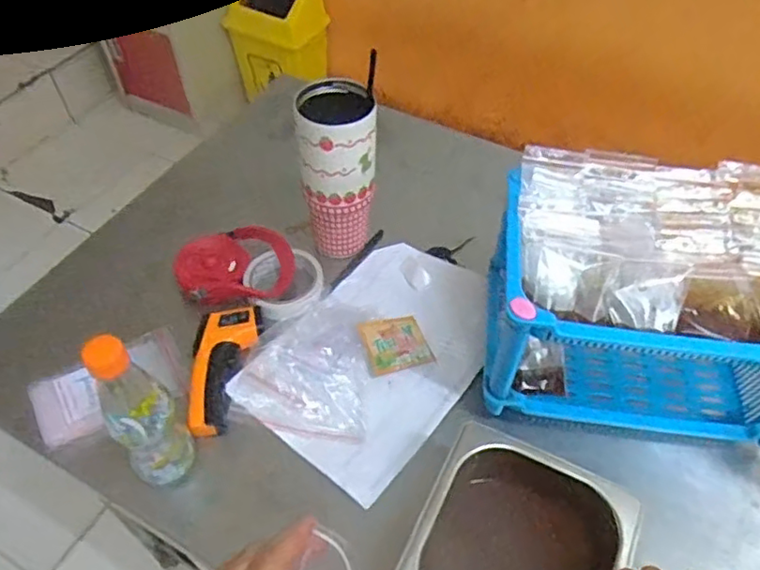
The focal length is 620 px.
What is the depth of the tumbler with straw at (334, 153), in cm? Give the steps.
Edges: (334, 78), (334, 259)
True span ≈ 21.6 cm
Span in the image = 259 - 78 = 181 px
Distance = focal length · true span / span in the image = 620 · 21.6 / 181 = 74.0 cm
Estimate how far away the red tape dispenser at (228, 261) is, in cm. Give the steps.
Edges: (172, 270), (294, 258)
True span ≈ 15.3 cm
Span in the image = √((294 - 172)² + (270 - 258)²) = 123 px
Distance = focal length · true span / span in the image = 620 · 15.3 / 123 = 77.1 cm
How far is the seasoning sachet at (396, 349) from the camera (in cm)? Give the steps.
Edges: (365, 352), (424, 336)
True span ≈ 7.0 cm
Span in the image = √((424 - 365)² + (352 - 336)²) = 61 px
Distance = focal length · true span / span in the image = 620 · 7.0 / 61 = 71.1 cm
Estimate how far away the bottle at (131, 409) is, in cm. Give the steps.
Edges: (100, 334), (175, 482)
True span ≈ 14.7 cm
Span in the image = √((175 - 100)² + (482 - 334)²) = 166 px
Distance = focal length · true span / span in the image = 620 · 14.7 / 166 = 54.9 cm
